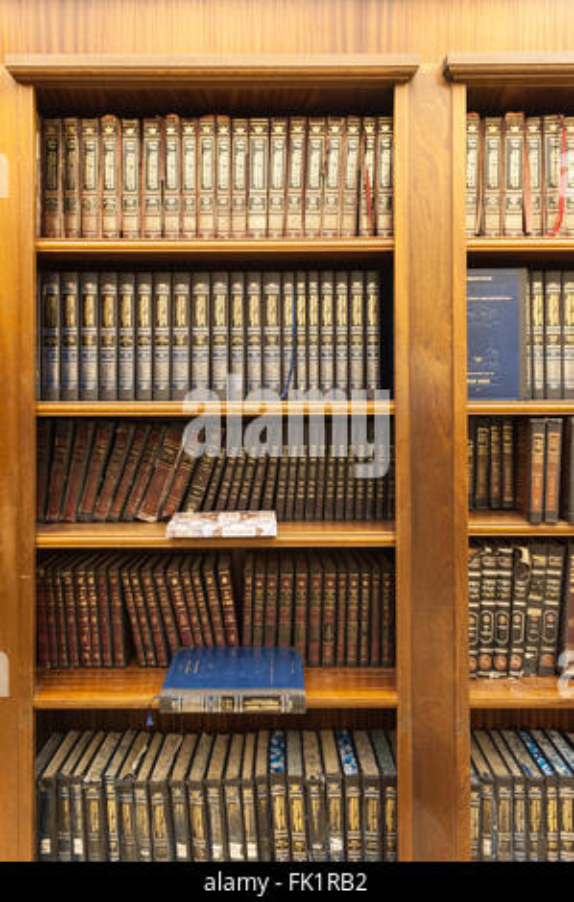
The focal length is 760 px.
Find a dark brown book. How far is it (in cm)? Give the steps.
Position in the image: (329, 609)
Endpoints: (327, 666), (329, 555)
Apparent span = sqrt((329 - 327)^2 + (666 - 555)^2) = 111 px
Real span ≈ 25.1 cm
Distance = focal length * real span / apparent span = 760 * 25.1 / 111 = 171.9 cm
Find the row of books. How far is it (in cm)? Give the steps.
Position in the image: (219, 795)
Endpoints: (39, 799), (396, 795)
Apparent span = sqrt((396 - 39)^2 + (799 - 795)^2) = 357 px
Real span ≈ 77.7 cm
Distance = focal length * real span / apparent span = 760 * 77.7 / 357 = 165.4 cm
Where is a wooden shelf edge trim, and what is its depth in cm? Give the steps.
Position in the image: (152, 682)
Endpoints: (37, 689), (394, 686)
Apparent span = sqrt((394 - 37)^2 + (689 - 686)^2) = 357 px
Real span ≈ 77.8 cm
Distance = focal length * real span / apparent span = 760 * 77.8 / 357 = 165.6 cm
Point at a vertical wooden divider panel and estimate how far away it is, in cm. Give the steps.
Position in the image: (432, 480)
Endpoints: (432, 66), (438, 854)
Apparent span = sqrt((438 - 432)^2 + (854 - 66)^2) = 788 px
Real span ≈ 169.0 cm
Distance = focal length * real span / apparent span = 760 * 169.0 / 788 = 163.0 cm
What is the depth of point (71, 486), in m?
1.724
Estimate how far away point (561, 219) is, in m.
1.655
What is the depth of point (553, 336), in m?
1.665
